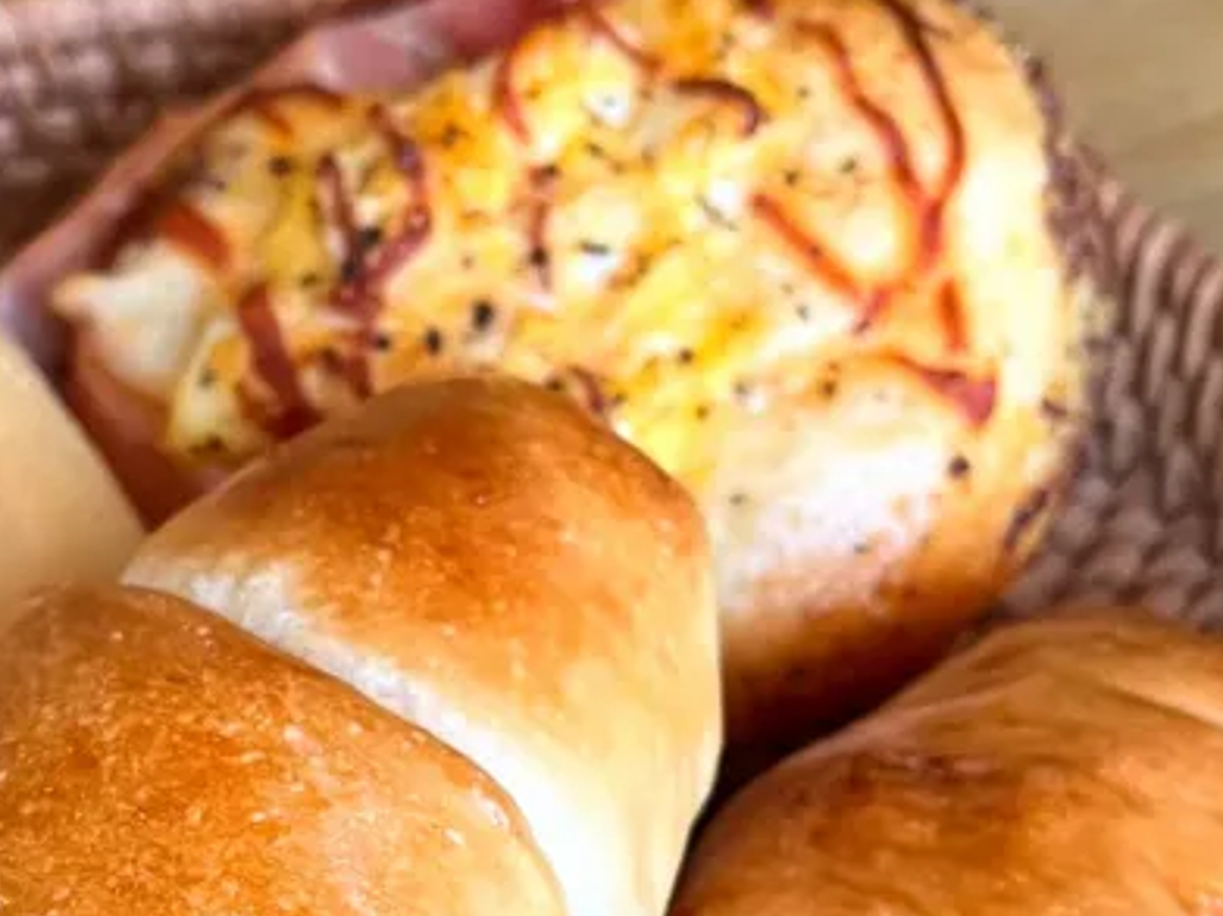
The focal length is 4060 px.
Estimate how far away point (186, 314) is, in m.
0.37
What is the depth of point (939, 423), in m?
0.36
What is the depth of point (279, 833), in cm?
29.5
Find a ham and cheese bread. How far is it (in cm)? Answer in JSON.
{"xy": [627, 264], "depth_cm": 35.8}
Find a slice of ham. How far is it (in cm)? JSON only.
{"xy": [367, 67], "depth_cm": 38.2}
